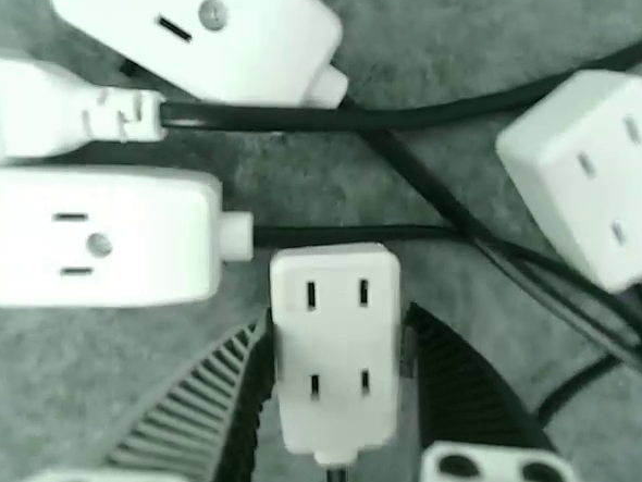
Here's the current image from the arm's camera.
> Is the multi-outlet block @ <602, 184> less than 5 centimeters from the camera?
no
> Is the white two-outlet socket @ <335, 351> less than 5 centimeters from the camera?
no
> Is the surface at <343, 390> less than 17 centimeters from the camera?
yes
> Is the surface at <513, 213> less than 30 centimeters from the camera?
yes
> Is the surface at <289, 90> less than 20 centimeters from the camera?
yes
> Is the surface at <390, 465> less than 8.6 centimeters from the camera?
no
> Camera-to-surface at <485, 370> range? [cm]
~9.5 centimeters
